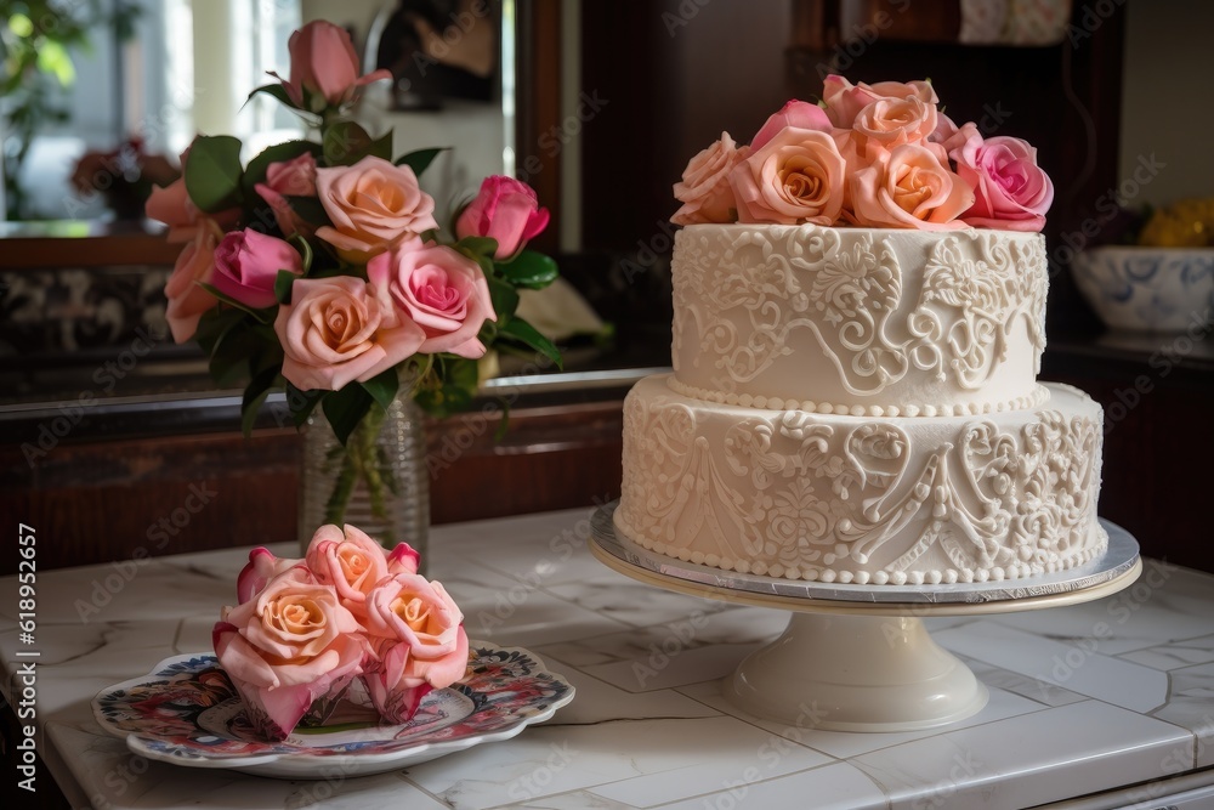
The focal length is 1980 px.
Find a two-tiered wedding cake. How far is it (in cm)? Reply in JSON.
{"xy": [862, 361], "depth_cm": 112.0}
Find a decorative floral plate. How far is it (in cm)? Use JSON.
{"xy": [347, 737], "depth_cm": 106.5}
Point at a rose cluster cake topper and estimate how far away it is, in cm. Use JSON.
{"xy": [867, 166], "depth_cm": 111.7}
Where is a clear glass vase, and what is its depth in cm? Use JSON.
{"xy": [368, 476], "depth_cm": 131.4}
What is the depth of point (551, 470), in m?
1.715
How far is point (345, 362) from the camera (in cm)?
116.0
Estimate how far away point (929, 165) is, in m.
1.110
